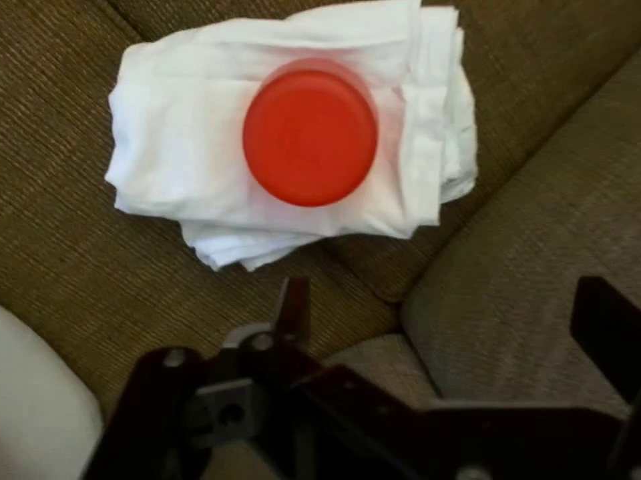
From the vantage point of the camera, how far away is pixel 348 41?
0.26 meters

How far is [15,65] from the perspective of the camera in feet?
0.98

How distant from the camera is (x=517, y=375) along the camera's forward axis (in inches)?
10.44

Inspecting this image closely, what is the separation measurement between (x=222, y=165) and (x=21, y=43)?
0.14m

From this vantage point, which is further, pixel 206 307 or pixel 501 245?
pixel 206 307

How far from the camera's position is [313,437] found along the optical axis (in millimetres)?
97

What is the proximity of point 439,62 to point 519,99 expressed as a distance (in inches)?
3.75

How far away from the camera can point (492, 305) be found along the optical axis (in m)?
0.29

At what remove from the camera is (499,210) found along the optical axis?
0.33 metres

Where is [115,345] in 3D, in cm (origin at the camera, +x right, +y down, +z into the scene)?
(-15.7, 8.1, 38.4)

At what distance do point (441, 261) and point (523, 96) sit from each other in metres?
0.13

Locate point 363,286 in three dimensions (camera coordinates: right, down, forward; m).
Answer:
(0.034, 0.037, 0.385)

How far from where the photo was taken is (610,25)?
12.50 inches

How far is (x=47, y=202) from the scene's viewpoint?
1.095 ft

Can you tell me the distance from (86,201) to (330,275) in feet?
0.58

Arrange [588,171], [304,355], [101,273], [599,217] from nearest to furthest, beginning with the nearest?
[304,355]
[599,217]
[588,171]
[101,273]

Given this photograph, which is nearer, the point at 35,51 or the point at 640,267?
the point at 640,267

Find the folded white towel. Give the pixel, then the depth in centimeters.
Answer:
(176, 147), 27.7 centimeters

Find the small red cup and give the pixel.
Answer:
(310,136)
